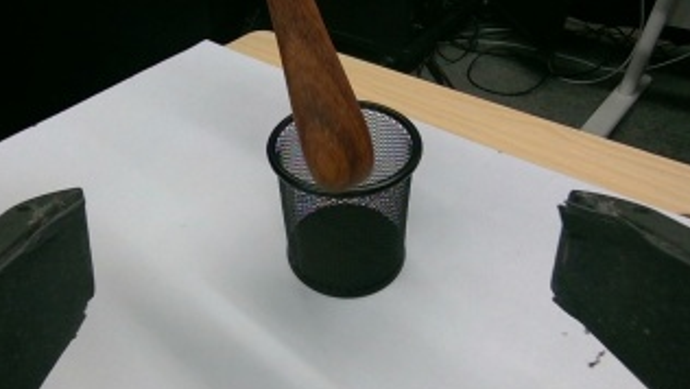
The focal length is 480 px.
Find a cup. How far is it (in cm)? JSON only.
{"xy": [346, 226], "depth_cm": 26.9}
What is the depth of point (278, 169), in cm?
26.7
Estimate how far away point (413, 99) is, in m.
0.513
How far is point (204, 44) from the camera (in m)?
0.621
